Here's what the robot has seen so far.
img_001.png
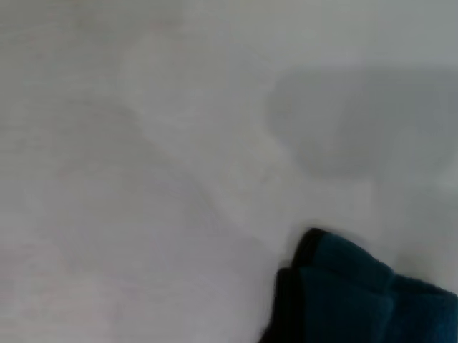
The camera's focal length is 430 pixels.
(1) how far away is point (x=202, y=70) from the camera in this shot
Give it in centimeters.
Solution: 22.1
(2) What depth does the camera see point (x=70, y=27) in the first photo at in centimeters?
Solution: 20.9
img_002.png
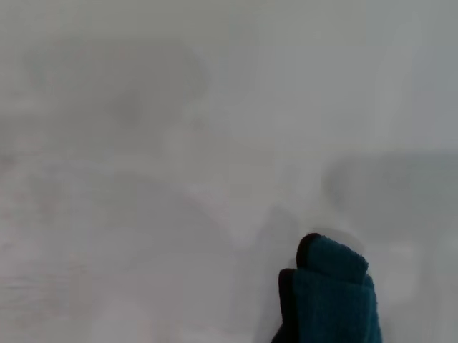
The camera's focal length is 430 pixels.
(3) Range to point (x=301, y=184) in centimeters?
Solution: 26.7
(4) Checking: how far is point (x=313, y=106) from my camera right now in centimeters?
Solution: 27.4
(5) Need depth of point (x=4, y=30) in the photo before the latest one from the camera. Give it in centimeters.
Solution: 20.5
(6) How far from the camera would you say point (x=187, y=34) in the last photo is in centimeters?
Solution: 27.2
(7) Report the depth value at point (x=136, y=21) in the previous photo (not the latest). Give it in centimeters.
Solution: 21.0
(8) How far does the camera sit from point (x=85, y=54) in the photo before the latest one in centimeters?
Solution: 21.2
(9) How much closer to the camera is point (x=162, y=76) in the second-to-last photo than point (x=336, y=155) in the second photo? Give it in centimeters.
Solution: 5.6
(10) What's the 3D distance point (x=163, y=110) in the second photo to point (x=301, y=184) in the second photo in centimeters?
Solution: 9.6
